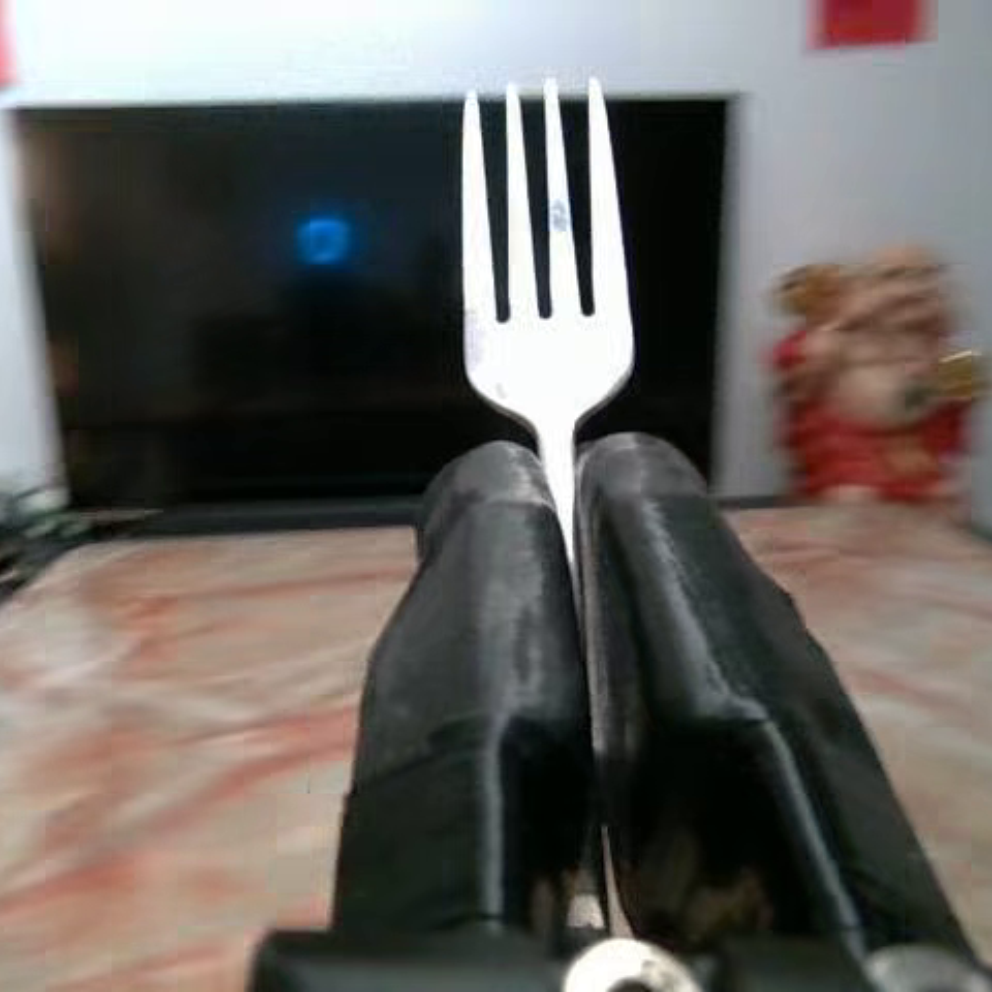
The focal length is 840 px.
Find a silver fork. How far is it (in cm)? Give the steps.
Pixel: (554, 366)
Edge pixels: (466, 323), (630, 318)
Span in pixels = √((630 - 466)² + (323 - 318)²) = 164 px
Real span ≈ 2.3 cm
Distance = focal length · real span / span in pixels = 840 · 2.3 / 164 = 11.8 cm
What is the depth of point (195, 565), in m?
0.894
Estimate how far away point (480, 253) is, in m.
0.122
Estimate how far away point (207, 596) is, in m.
0.808
